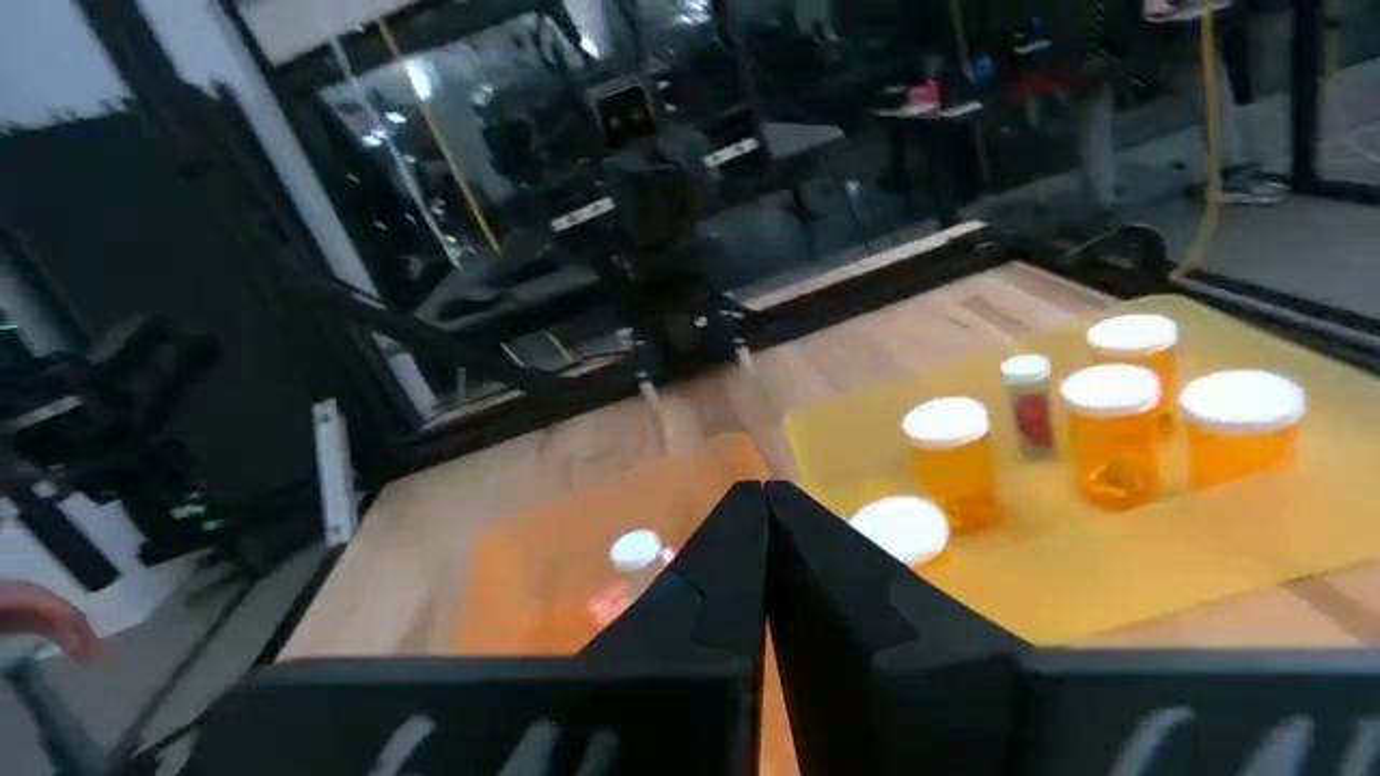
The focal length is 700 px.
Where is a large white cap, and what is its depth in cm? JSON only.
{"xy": [945, 421], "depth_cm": 38.1}
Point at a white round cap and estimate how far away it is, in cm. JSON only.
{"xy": [1243, 402], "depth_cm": 31.4}
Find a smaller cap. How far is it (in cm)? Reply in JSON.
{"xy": [1128, 335], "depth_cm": 39.8}
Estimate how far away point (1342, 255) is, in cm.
222.2
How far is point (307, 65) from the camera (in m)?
3.45
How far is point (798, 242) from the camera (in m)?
3.87
